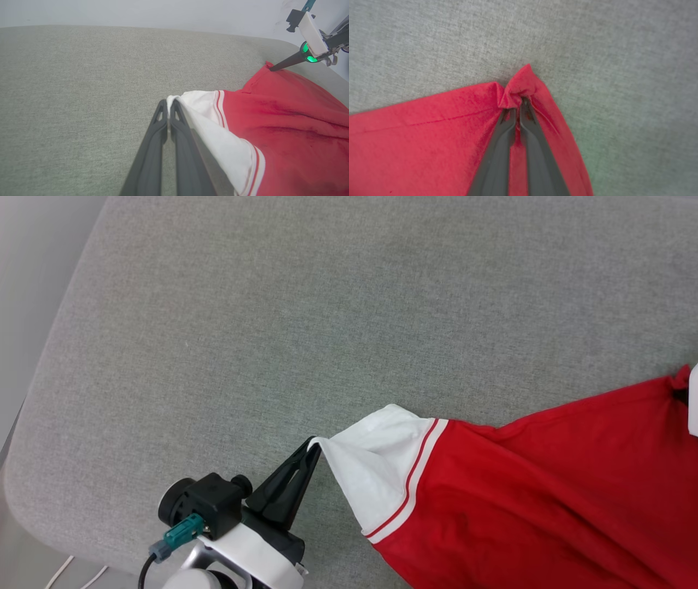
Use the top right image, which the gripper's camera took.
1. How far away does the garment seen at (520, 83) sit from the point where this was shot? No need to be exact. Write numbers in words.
eight centimetres
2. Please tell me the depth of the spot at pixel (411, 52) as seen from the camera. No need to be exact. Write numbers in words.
eight centimetres
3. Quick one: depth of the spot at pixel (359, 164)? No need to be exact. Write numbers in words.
ten centimetres
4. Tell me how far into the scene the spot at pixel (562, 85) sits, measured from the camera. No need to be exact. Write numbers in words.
nine centimetres
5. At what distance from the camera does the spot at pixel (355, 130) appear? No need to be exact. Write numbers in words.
nine centimetres
